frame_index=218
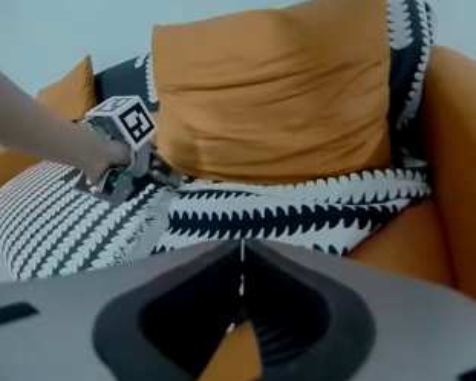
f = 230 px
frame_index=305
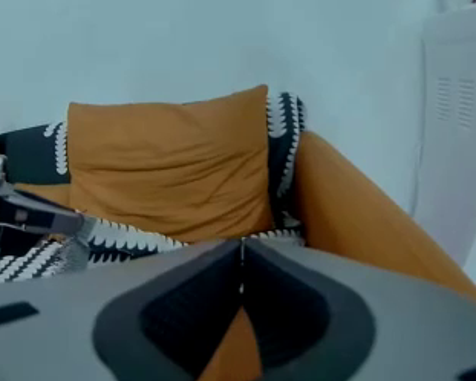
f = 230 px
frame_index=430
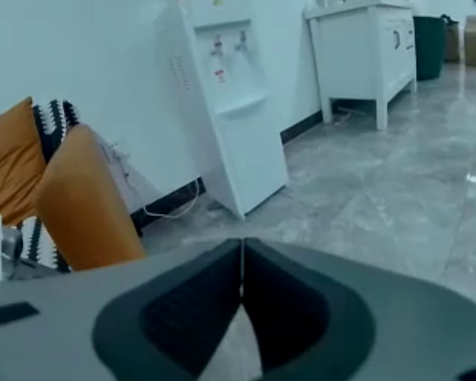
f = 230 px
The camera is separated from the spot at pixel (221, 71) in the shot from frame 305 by 563 mm.
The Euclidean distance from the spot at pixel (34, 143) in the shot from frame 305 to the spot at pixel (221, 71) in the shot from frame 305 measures 670 mm.
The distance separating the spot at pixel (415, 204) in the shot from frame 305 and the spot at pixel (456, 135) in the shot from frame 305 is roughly 322 mm.
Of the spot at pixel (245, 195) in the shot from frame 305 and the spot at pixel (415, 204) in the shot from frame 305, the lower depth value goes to the spot at pixel (245, 195) in the shot from frame 305.
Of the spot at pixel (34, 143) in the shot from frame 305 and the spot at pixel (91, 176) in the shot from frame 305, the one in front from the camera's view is the spot at pixel (91, 176) in the shot from frame 305.
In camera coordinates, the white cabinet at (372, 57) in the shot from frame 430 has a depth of 1042 mm.
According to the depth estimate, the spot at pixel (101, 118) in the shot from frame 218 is 308 mm from the camera.
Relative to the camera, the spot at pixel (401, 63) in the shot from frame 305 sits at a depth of 514 mm.
